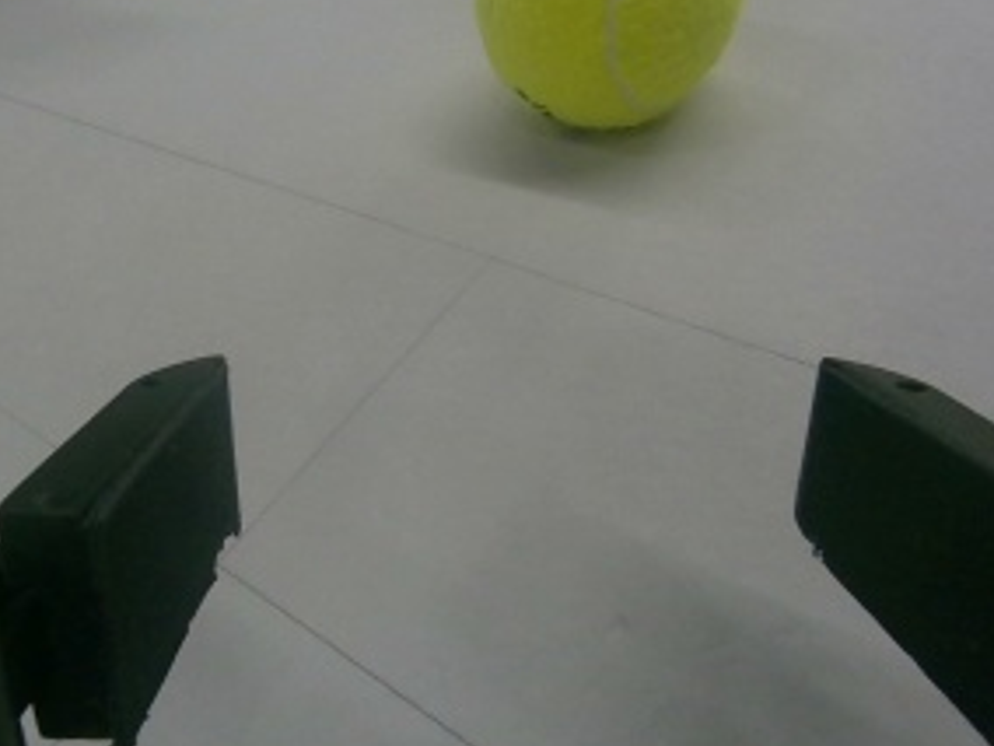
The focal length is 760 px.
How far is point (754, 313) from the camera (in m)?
0.16
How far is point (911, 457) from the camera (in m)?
0.07
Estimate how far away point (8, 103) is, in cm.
28.1
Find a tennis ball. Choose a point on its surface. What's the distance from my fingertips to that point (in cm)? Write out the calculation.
Where the fingertips would meet: pixel (507, 408), depth ≈ 11.2 cm
Tennis ball: pixel (603, 15), depth ≈ 17.0 cm
Forward = object depth − fingertip depth = 17.0 − 11.2 = 5.8 cm
Right of the fingertips ≈ 2.6 cm
Down from the fingertips ≈ -8.4 cm
Straight-line distance = √(forward² + right² + down²) = √(5.8² + 2.6² + (-8.4)²) = 10.5 cm
